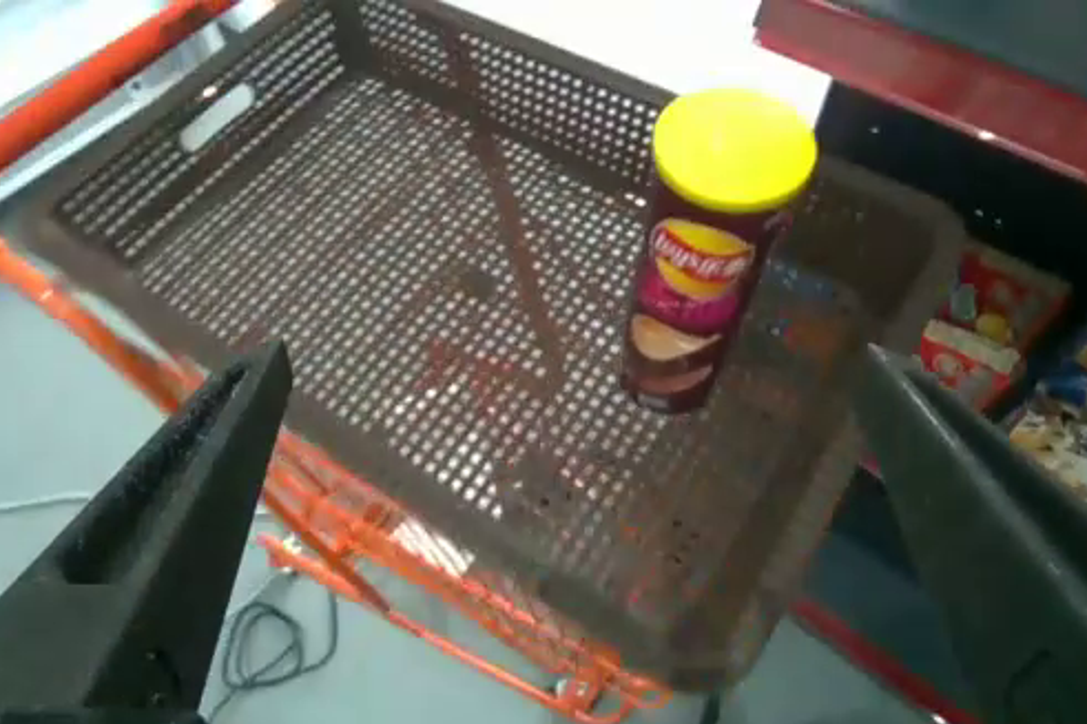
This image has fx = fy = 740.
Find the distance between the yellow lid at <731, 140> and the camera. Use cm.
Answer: Estimated at 33.2 cm.
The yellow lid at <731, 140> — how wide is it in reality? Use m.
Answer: Close to 0.071 m.
